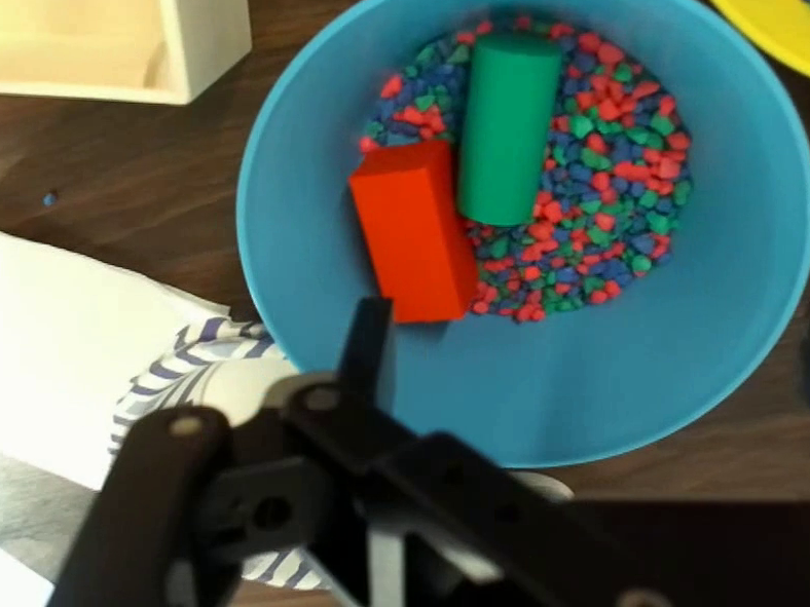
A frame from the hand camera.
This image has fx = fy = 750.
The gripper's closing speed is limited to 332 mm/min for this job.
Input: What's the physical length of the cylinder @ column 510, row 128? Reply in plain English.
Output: The estimate for the length of the cylinder @ column 510, row 128 is 64 millimetres.
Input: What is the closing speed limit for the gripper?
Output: 332 mm/min
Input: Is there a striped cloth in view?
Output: Yes, there is a striped cloth in view.
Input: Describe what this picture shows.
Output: A robot gripper is at the edge of a blue bowl on a dark wooden surface, and the bowl holds colourful gravel, a red block and a green cylinder.
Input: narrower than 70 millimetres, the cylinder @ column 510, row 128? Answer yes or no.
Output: Yes.
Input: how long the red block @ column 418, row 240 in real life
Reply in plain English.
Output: The maximum extent of the red block @ column 418, row 240 is roughly 65 millimetres.
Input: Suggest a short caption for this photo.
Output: Gripper beside a bowl of blocks and gravel
